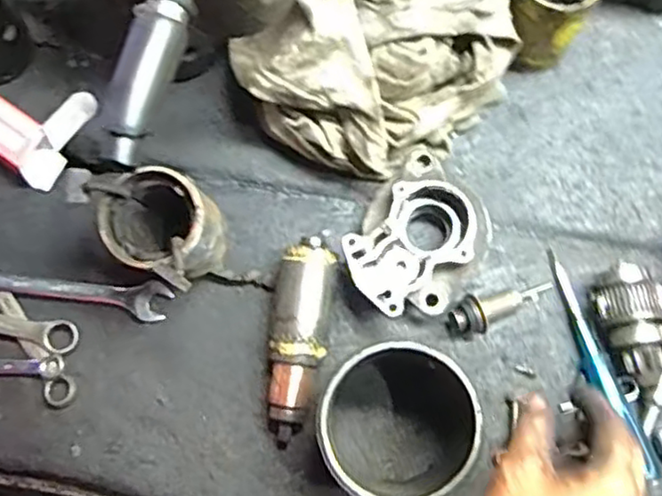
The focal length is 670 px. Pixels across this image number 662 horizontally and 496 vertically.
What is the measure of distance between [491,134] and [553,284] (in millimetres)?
145

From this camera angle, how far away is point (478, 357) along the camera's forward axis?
22.58 inches

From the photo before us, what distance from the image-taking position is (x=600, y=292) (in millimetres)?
553

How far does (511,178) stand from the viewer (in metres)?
0.607

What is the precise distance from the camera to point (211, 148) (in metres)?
0.620

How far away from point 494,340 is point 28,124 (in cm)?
44.1

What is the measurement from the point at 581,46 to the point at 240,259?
376mm

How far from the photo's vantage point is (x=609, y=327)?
54.8 centimetres

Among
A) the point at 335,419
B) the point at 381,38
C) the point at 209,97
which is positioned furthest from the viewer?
the point at 209,97

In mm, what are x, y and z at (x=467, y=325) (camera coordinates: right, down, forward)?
(113, 64, 554)

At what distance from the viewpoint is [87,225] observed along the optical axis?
1.992 feet

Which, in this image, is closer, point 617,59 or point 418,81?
point 418,81

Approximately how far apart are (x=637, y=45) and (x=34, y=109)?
0.561m

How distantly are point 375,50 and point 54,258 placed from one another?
0.342 m

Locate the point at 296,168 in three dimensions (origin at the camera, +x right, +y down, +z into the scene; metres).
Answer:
(-0.031, -0.072, 0.607)

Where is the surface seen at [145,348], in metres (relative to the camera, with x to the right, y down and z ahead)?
(-0.162, 0.087, 0.586)

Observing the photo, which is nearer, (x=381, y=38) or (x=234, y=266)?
(x=381, y=38)

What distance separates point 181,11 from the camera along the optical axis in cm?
37.8

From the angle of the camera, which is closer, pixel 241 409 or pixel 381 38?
pixel 381 38

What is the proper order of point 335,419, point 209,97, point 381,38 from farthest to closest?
point 209,97, point 335,419, point 381,38

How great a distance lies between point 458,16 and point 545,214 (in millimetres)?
198

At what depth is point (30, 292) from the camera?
592 mm

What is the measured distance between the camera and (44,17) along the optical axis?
0.644m
